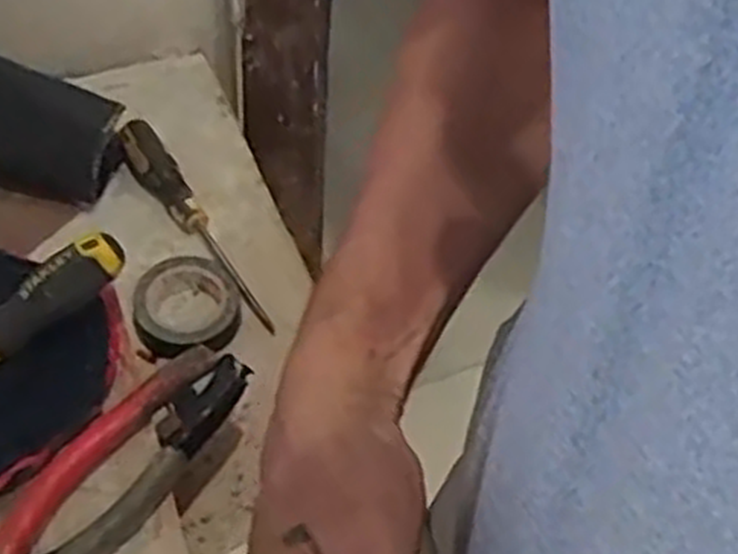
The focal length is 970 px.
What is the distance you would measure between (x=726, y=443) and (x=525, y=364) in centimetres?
9.0

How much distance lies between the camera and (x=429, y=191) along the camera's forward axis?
409mm

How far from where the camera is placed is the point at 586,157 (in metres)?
0.27

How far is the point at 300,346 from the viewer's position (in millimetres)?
367

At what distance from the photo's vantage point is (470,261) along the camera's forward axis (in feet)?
1.40

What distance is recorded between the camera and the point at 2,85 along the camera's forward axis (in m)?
0.64

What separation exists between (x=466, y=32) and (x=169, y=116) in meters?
0.34

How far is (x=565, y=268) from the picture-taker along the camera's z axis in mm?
282

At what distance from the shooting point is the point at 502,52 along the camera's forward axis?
424mm

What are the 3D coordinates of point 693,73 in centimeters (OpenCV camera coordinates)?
(7.3, -4.5, 22.5)

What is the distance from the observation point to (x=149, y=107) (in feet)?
2.33

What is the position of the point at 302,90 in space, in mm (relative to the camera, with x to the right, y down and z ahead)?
(-59, -160, 871)

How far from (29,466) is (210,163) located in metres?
0.28

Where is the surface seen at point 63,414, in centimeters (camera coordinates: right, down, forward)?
(-15.9, 7.2, 49.8)

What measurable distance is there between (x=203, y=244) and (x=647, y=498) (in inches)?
17.37

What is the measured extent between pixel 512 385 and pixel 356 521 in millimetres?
69

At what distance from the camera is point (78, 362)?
51.0 cm

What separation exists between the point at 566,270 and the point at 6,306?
32.8 cm
